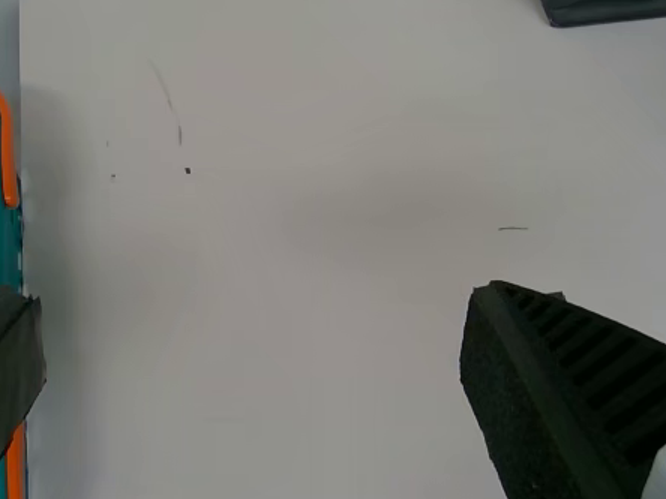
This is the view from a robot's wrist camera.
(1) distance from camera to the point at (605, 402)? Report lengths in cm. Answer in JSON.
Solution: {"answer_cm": 8.6}
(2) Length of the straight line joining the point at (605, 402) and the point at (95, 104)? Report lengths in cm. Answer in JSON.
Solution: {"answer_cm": 47.8}
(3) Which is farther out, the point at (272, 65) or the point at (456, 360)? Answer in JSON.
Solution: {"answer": "point at (272, 65)"}
